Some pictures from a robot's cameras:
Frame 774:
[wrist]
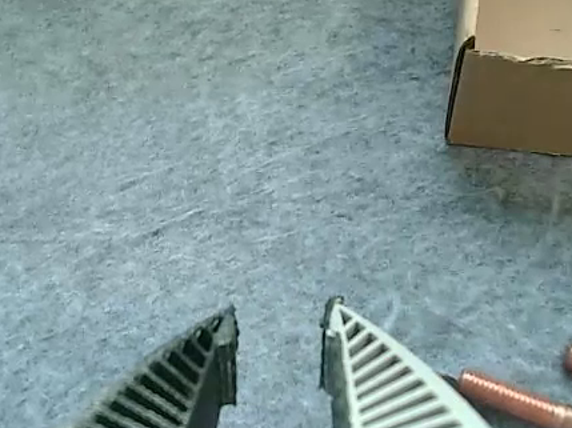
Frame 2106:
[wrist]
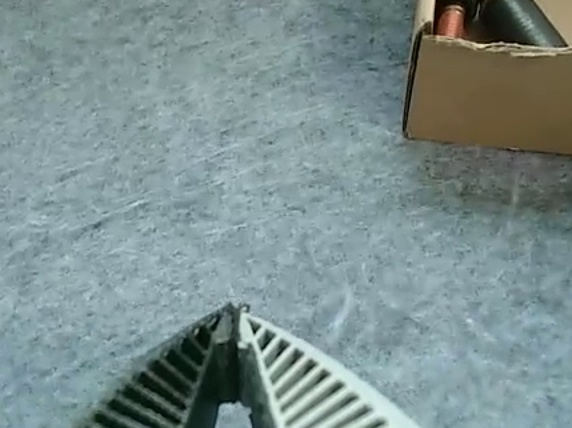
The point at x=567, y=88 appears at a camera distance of 19 cm.
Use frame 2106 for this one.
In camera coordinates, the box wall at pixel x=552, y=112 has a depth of 20 cm.
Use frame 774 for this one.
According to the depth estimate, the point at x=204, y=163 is 24 cm from the camera.
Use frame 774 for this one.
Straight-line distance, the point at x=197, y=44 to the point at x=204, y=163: 7 cm.
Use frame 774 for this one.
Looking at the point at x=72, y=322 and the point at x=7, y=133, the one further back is the point at x=7, y=133.
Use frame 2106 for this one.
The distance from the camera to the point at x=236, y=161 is 22 cm.
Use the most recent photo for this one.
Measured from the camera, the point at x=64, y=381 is 18 cm away.
